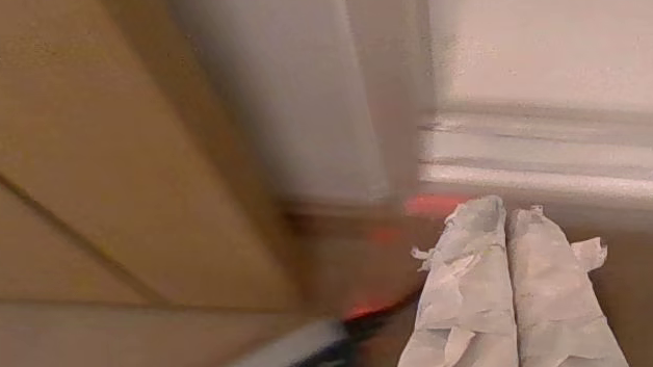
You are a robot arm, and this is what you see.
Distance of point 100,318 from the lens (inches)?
Approx. 30.1in.
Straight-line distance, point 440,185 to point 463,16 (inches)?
Approx. 8.8in.
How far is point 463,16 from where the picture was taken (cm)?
Approx. 82.1cm.
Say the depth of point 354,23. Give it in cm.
Approx. 50.6cm.
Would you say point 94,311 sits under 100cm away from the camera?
Yes.
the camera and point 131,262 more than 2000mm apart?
No.
